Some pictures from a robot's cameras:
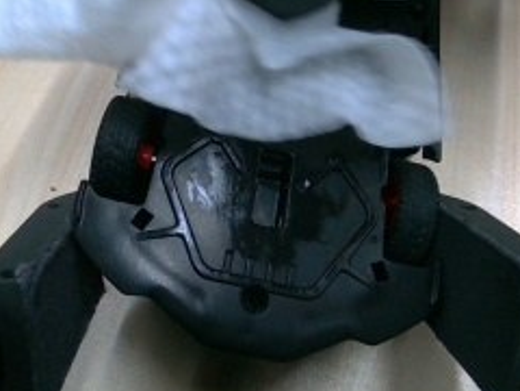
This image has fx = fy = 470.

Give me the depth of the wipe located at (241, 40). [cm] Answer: 7.7 centimetres
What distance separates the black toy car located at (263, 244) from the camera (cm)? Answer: 7.7 centimetres
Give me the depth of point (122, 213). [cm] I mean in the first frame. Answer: 7.9 centimetres
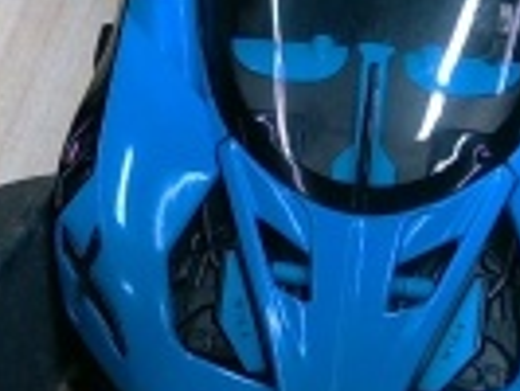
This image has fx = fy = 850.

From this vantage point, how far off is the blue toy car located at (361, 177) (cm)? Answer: 8.1 centimetres
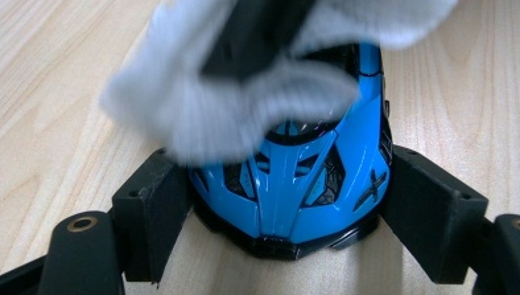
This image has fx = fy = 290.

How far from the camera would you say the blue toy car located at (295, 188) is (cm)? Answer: 7.7 centimetres
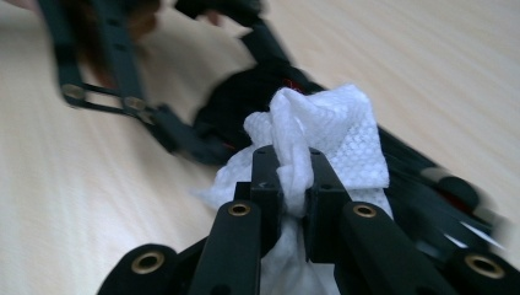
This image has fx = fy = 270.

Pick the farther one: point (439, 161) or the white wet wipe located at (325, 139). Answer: point (439, 161)
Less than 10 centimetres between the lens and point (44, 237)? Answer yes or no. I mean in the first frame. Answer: yes
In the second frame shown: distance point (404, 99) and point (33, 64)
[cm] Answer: 6.6 centimetres
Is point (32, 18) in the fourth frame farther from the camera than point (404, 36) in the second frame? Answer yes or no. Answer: yes
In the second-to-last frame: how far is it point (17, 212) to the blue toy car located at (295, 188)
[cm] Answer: 10.9 centimetres
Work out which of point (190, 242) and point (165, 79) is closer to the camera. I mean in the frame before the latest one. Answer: point (165, 79)
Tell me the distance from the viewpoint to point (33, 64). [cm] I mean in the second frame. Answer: 12.7 centimetres
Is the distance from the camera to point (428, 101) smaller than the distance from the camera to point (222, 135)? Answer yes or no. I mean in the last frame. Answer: no
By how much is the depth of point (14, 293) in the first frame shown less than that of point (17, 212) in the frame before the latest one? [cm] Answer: 4.8 centimetres
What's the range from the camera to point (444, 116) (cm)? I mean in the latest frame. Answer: 18.7 centimetres
